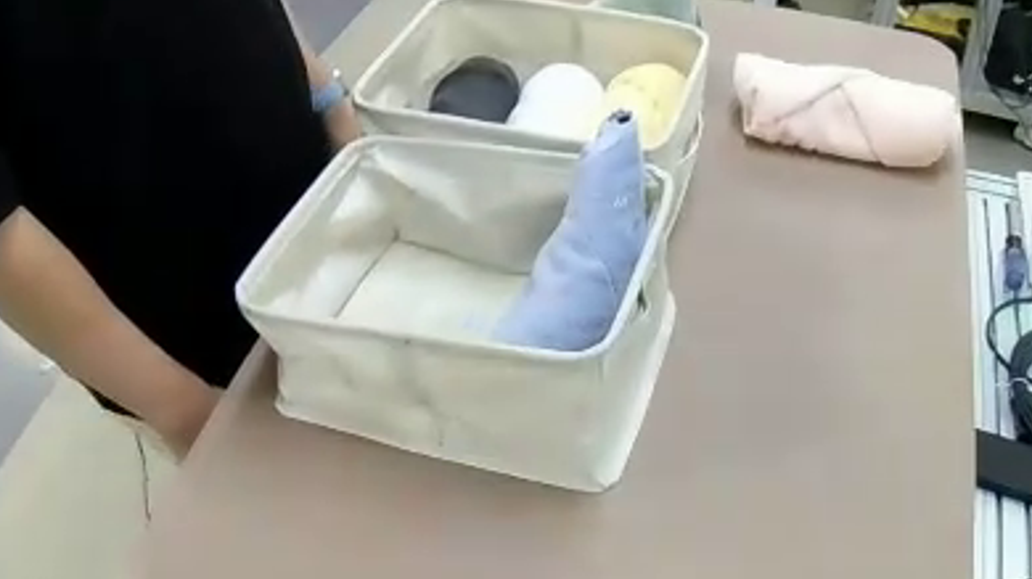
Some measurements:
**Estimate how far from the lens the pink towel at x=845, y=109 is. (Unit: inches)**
In this image, the depth of the pink towel at x=845, y=109 is roughly 36.6 in.

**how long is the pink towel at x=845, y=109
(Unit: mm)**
The longest visible dimension of the pink towel at x=845, y=109 is 238 mm.

